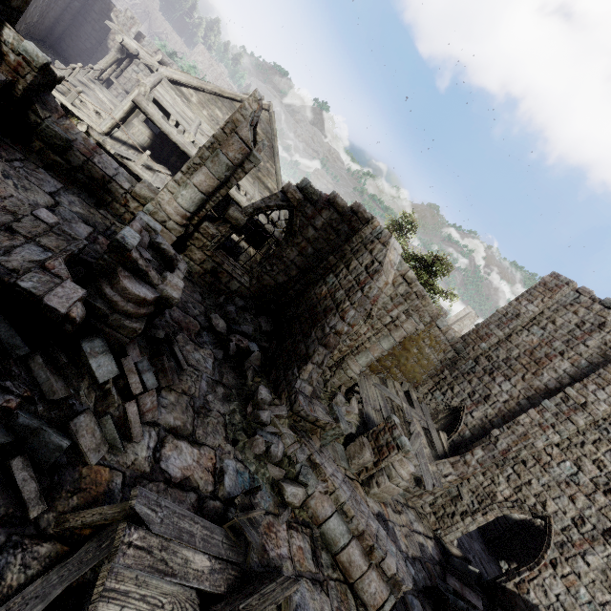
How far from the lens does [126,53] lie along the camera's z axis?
648 inches

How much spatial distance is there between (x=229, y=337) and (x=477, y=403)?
41.5ft

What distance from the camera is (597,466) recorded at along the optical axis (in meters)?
11.0

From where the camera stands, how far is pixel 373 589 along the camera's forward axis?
6512mm

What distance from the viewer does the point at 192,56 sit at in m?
65.5

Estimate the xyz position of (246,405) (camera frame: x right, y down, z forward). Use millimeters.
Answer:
(-1486, 2526, 7734)

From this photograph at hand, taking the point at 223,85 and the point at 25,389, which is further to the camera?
the point at 223,85

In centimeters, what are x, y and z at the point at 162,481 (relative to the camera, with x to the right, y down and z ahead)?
(-232, 286, 496)

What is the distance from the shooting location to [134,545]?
3.24 metres

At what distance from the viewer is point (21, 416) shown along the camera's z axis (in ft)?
12.3

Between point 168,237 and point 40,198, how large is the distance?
9.64 ft

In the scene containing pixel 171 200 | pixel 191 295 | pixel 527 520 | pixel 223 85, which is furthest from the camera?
pixel 223 85

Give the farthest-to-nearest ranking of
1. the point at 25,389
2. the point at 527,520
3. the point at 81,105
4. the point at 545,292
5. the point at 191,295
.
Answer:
the point at 527,520, the point at 545,292, the point at 81,105, the point at 191,295, the point at 25,389

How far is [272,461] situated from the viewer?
7164mm

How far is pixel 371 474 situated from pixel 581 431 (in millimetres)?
8590

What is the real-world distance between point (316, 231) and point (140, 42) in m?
28.2

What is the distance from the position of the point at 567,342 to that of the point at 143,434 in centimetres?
1702

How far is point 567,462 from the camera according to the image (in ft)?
38.0

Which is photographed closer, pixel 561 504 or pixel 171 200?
pixel 171 200

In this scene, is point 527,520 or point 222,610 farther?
point 527,520

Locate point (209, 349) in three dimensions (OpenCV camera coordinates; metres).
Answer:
(-2.66, 1.23, 8.48)

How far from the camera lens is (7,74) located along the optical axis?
6.95 metres

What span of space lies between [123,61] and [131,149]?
8.92m
